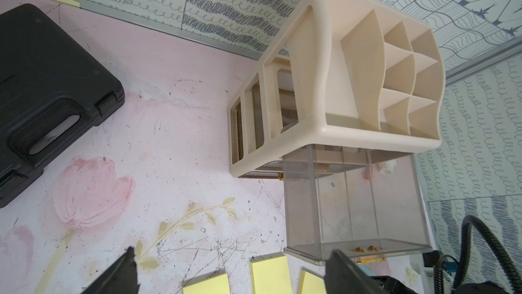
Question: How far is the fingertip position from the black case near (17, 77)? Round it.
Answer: 0.38 m

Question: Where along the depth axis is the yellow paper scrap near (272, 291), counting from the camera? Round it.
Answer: 0.39 m

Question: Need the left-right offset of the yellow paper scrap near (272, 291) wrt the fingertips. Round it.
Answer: 0.07 m right

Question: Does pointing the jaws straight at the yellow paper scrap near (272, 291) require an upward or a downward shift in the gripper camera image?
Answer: down

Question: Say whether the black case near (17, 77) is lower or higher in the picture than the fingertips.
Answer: higher

